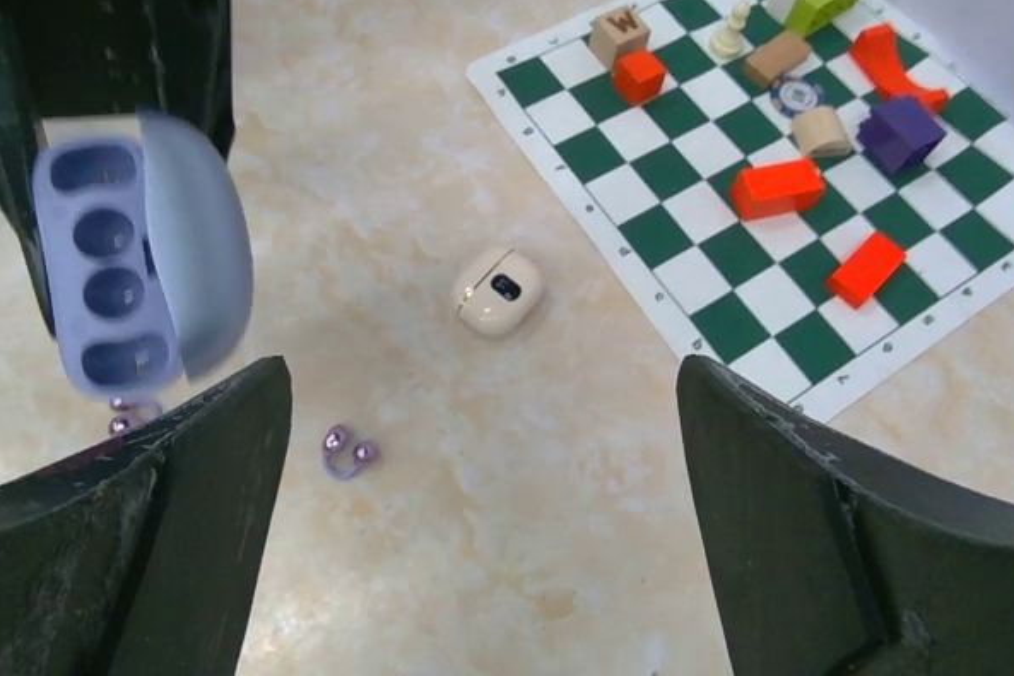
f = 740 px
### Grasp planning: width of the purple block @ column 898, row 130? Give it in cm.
My estimate is 4.9 cm.

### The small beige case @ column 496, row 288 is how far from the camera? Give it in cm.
Its depth is about 43.0 cm.

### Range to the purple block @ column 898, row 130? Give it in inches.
Roughly 19.3 in.

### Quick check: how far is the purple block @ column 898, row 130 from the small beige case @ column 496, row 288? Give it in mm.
About 293 mm, straight-line.

